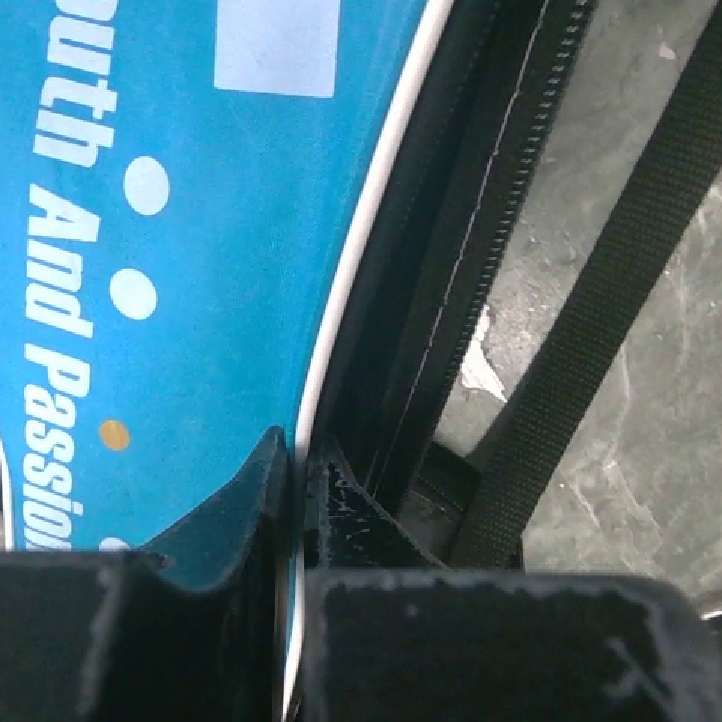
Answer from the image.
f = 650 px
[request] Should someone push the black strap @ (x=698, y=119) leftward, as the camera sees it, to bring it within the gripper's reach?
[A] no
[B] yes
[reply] B
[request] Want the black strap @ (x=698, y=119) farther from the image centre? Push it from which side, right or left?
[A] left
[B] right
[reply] A
